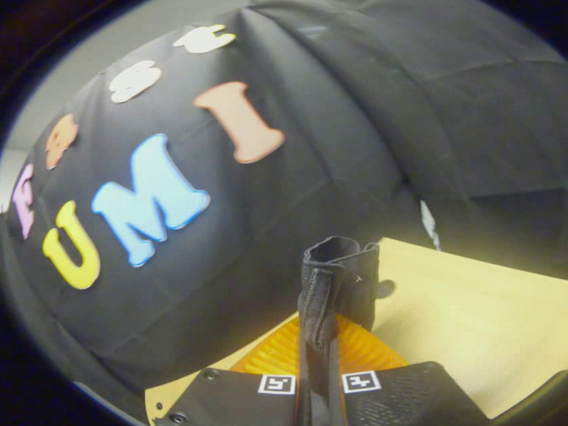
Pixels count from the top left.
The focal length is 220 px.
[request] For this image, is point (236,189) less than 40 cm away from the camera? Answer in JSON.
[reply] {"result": false}
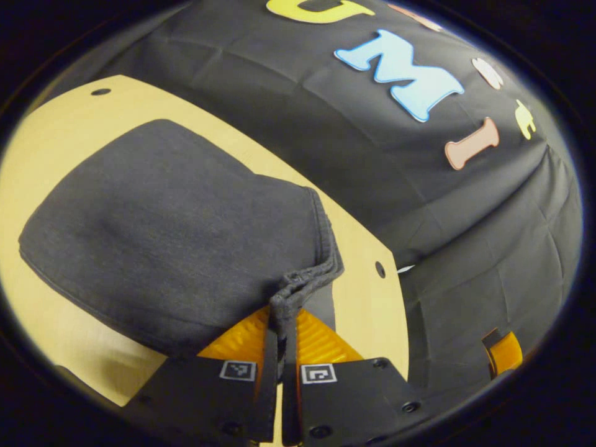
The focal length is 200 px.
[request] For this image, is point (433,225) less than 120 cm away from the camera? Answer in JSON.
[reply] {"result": true}
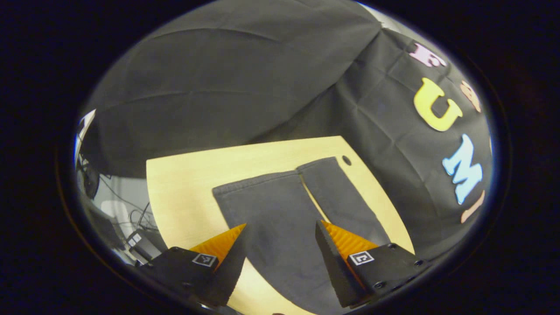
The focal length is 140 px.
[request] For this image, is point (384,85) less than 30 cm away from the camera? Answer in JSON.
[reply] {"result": false}
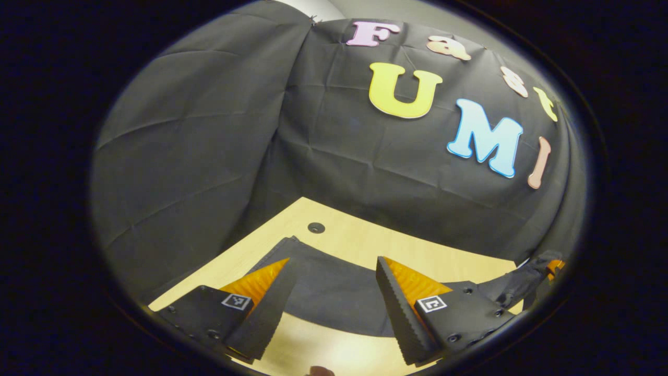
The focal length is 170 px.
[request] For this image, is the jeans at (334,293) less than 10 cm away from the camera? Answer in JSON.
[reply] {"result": false}
